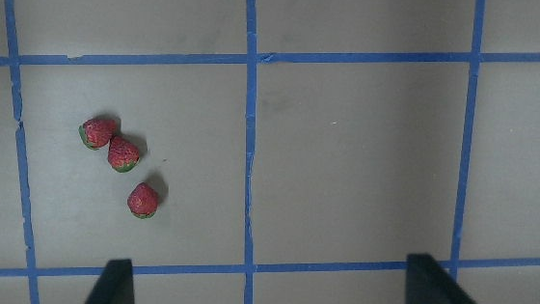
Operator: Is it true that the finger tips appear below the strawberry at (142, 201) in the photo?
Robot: yes
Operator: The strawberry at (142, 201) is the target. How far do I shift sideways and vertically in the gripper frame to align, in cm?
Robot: left: 10.8 cm, down: 7.1 cm
